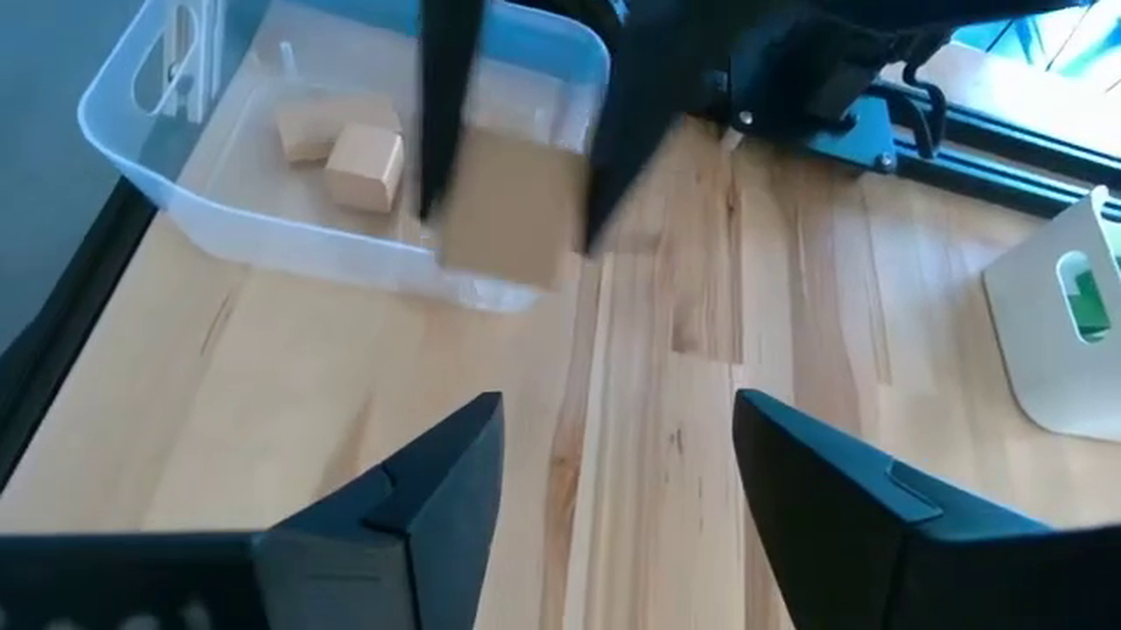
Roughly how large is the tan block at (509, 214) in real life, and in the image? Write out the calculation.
Physical span ~ 3.0 cm
Opposite edges: (495, 277), (526, 141)
Apparent span = sqrt((526 - 495)**2 + (277 - 141)**2) = 139 px
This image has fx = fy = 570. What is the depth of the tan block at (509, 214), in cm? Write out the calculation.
Distance from the camera = focal length * physical span / apparent span = 570 * 3.0 / 139 = 12.3 cm
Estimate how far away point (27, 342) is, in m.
0.241
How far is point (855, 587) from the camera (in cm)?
6.8
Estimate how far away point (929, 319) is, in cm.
37.4
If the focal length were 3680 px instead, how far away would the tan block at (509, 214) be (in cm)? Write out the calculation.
Distance from the camera = focal length * physical span / apparent span = 3680 * 3.0 / 139 = 79.4 cm
